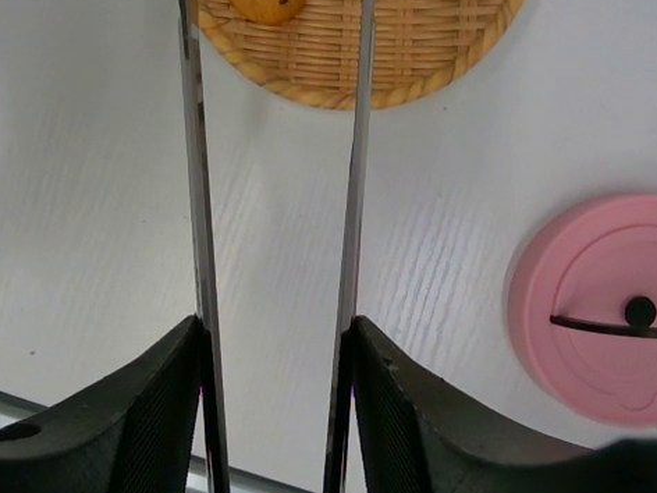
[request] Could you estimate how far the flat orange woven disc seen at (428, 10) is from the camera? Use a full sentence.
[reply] The flat orange woven disc seen at (428, 10) appears at a camera distance of 27.3 cm.
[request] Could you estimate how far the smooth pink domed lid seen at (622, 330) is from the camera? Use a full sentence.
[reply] The smooth pink domed lid seen at (622, 330) appears at a camera distance of 25.6 cm.
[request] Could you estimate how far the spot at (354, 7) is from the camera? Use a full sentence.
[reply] The spot at (354, 7) appears at a camera distance of 27.4 cm.
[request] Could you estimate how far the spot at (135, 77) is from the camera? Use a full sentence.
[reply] The spot at (135, 77) appears at a camera distance of 28.0 cm.
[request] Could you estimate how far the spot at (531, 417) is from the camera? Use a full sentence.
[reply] The spot at (531, 417) appears at a camera distance of 30.7 cm.
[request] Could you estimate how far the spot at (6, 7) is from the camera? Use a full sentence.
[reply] The spot at (6, 7) appears at a camera distance of 27.3 cm.
